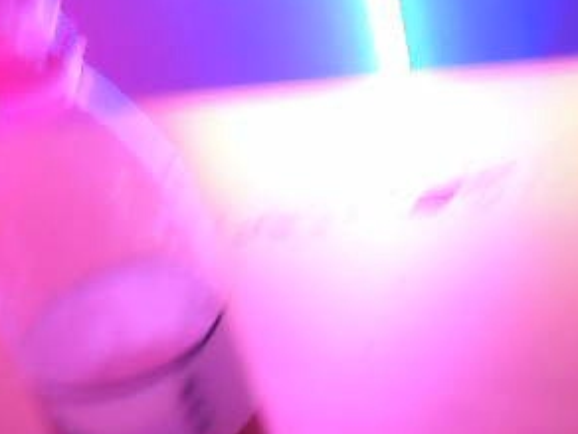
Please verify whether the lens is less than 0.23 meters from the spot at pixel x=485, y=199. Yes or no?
no
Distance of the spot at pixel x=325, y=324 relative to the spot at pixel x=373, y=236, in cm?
The distance is about 8.8 centimeters.
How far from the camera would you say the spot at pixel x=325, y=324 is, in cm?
46.7 centimeters, roughly.
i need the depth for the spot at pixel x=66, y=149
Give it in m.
Roughly 0.231 meters from the viewpoint.
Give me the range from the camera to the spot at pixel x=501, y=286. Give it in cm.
About 46.4 centimeters from the camera.
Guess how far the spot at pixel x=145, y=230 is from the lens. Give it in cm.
That's 24.3 centimeters.
